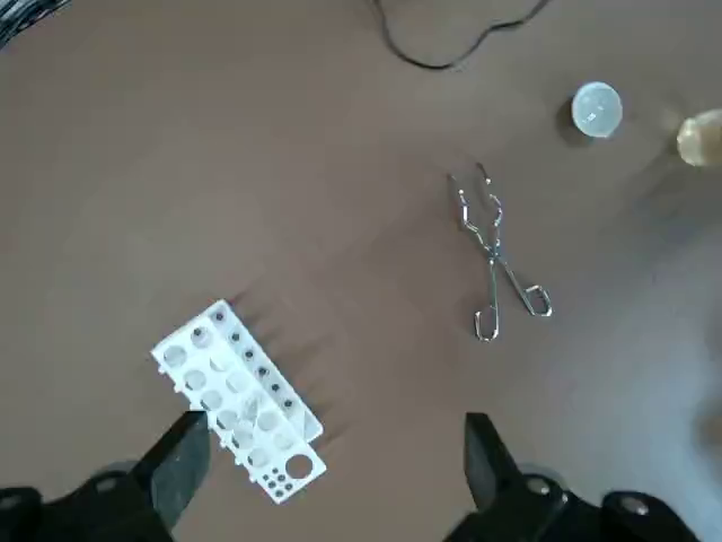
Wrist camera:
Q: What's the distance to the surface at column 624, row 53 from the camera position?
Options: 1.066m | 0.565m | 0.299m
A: 0.565m
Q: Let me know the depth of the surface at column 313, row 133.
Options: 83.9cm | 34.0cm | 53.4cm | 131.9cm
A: 53.4cm
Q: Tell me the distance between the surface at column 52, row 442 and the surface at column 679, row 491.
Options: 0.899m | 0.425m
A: 0.899m
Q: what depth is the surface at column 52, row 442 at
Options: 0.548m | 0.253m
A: 0.548m
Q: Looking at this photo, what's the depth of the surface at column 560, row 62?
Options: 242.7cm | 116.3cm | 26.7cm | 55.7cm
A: 55.7cm
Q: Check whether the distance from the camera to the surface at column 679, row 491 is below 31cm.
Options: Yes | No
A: No
